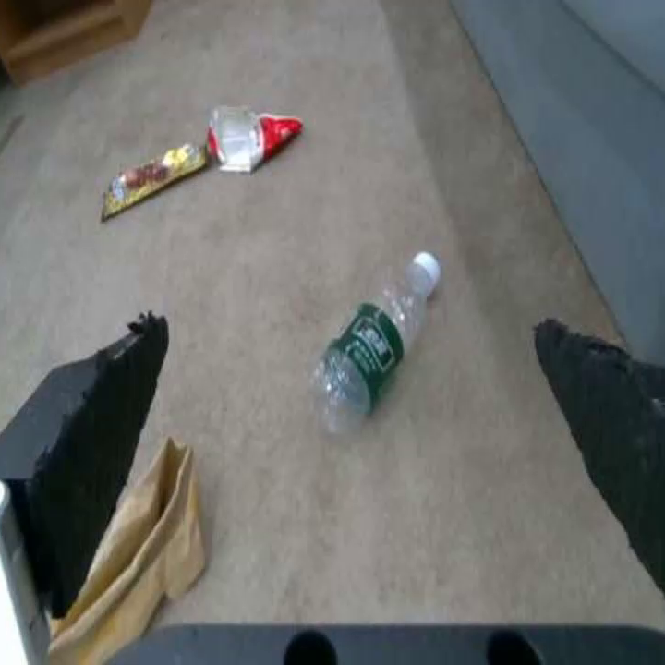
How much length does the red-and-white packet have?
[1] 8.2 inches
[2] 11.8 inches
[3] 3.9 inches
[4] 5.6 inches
[4]
